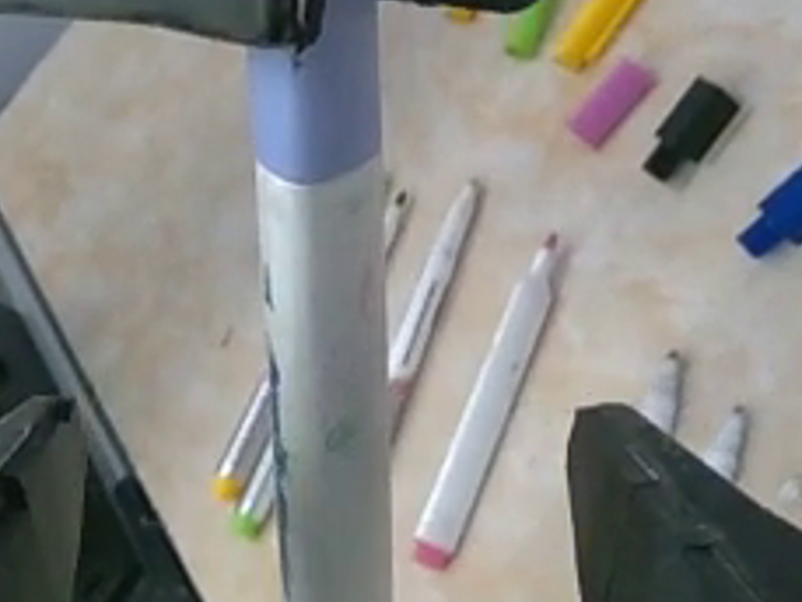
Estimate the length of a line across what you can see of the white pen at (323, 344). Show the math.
Real size ≈ 1.1 cm
Endpoints: (270, 347), (385, 341)
Apparent size = sqrt((385 - 270)^2 + (347 - 341)^2) = 115 px
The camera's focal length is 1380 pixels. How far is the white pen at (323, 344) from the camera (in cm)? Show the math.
Distance = focal length * real size / apparent size = 1380 * 1.1 / 115 = 13.2 cm
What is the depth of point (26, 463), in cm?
12.0
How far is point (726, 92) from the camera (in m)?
0.416
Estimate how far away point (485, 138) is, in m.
0.489
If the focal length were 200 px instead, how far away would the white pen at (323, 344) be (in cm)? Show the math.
Distance = focal length * real size / apparent size = 200 * 1.1 / 115 = 1.9 cm
